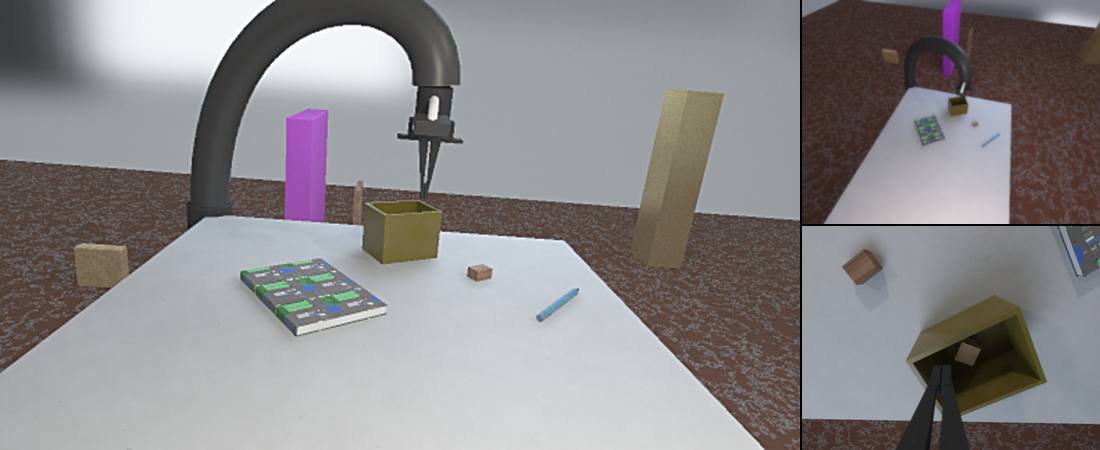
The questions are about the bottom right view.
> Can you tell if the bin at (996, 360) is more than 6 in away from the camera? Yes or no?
yes
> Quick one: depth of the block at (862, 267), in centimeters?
approximately 19.2 cm
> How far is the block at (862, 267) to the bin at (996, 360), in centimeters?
approximately 19.9 cm
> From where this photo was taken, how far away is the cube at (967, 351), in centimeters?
approximately 21.7 cm
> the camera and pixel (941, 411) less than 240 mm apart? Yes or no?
yes
